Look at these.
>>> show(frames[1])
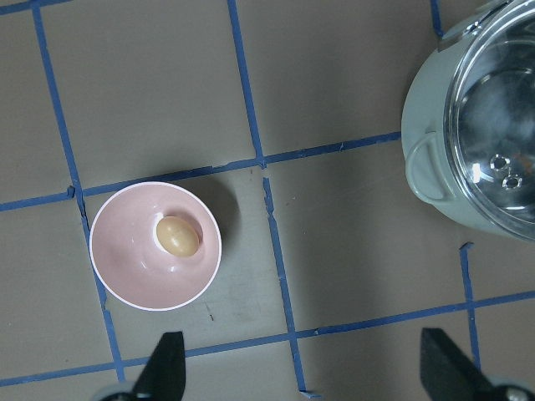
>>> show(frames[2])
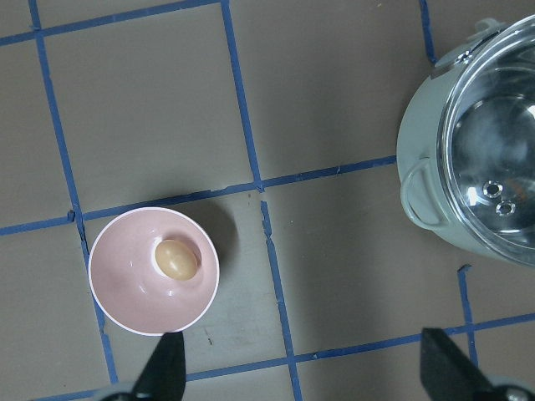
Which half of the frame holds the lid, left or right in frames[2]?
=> Right
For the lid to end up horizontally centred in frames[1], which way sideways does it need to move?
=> Left
